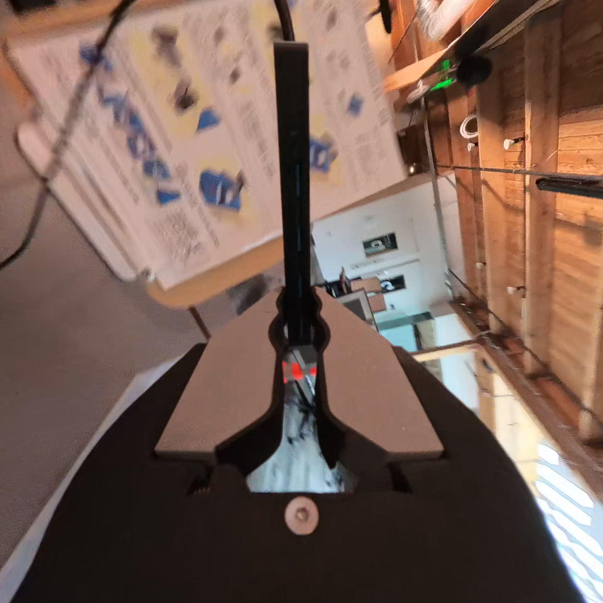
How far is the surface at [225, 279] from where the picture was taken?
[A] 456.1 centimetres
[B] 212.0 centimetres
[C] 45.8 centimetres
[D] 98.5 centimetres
C
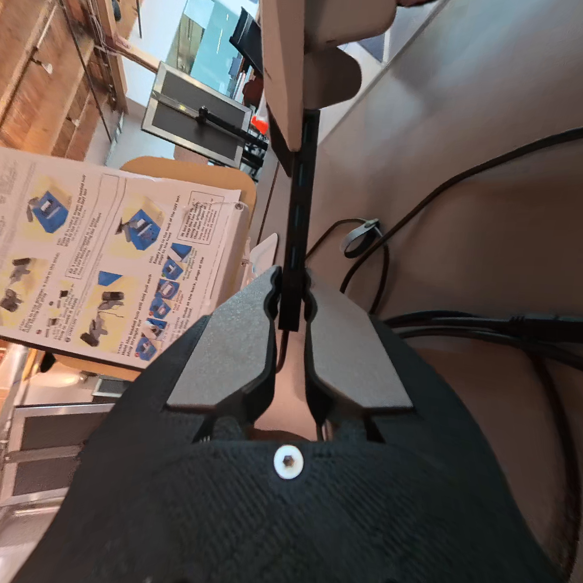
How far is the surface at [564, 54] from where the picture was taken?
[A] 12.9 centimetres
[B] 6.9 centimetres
A
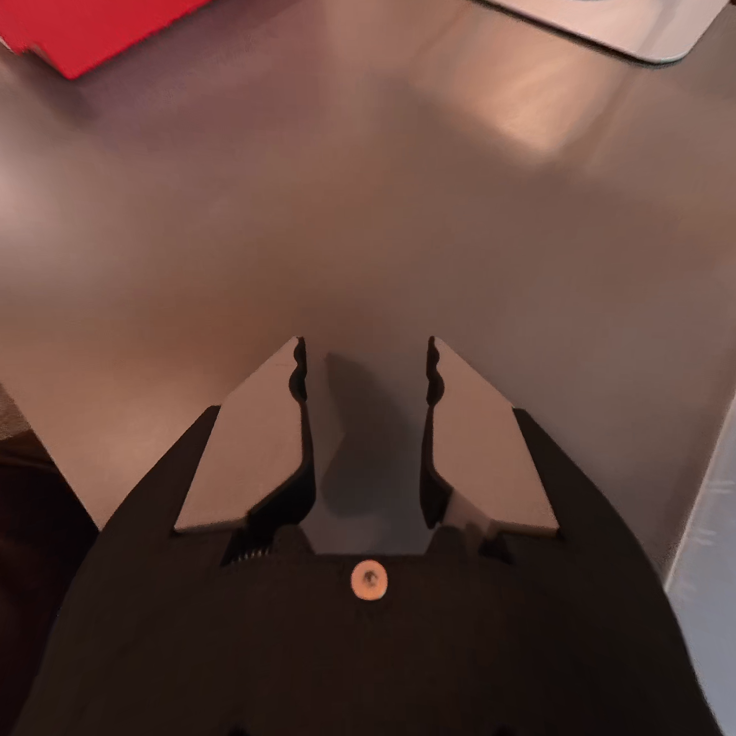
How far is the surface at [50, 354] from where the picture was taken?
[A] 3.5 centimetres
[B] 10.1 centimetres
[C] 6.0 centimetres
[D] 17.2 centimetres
D
